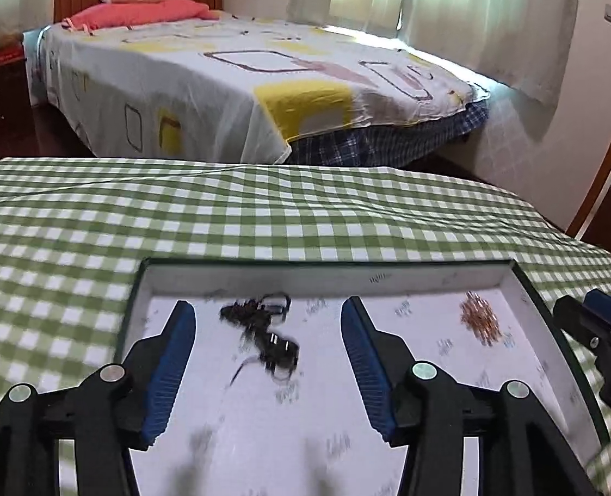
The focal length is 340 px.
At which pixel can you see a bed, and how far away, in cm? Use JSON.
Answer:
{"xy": [243, 78], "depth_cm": 47.6}

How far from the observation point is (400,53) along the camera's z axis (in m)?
1.363

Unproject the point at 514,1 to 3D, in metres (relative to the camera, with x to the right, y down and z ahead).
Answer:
(1.011, -1.079, 0.983)

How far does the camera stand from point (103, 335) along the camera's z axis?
0.633 ft

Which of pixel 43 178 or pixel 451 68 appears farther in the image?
pixel 451 68

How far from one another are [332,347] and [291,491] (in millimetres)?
104

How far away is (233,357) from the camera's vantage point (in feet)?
0.672

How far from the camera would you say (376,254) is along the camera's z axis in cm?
30.4

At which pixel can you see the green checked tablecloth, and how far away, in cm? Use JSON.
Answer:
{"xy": [47, 252], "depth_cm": 23.1}

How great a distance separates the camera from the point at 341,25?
157.0cm

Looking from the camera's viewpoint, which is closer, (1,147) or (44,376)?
(44,376)

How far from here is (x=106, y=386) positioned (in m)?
0.066

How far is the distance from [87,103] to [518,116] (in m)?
1.849

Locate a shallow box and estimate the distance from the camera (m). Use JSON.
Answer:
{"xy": [319, 277], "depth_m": 0.244}

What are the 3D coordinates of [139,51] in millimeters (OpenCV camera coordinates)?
(-367, -441, 587)

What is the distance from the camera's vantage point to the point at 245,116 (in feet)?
1.457

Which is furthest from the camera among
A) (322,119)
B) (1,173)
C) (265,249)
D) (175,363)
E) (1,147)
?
(1,147)

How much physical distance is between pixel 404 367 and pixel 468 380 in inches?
7.01

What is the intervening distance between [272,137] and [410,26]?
148.3 centimetres

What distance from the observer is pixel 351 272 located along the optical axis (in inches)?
9.80
